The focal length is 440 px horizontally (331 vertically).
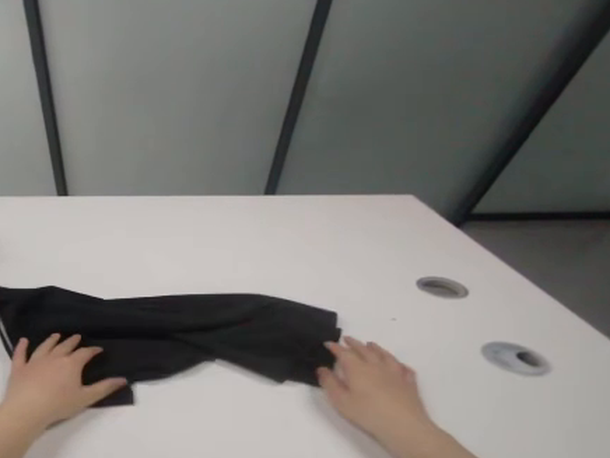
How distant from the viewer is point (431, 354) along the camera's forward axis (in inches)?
23.42

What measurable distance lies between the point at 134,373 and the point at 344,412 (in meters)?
0.223

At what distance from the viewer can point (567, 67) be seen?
2338mm

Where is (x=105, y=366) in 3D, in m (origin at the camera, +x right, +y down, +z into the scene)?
(-0.206, 0.195, 0.424)

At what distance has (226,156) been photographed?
7.075 feet

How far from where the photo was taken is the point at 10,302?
1.369 feet

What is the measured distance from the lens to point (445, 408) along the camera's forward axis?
0.506 meters

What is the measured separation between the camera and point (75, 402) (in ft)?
1.130

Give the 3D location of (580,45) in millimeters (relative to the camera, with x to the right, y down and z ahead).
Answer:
(886, -812, 2277)

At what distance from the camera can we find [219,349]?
0.508m

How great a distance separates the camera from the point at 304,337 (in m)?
0.558

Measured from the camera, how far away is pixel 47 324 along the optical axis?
0.448 metres

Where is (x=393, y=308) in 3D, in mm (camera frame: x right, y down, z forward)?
(122, 150, 686)
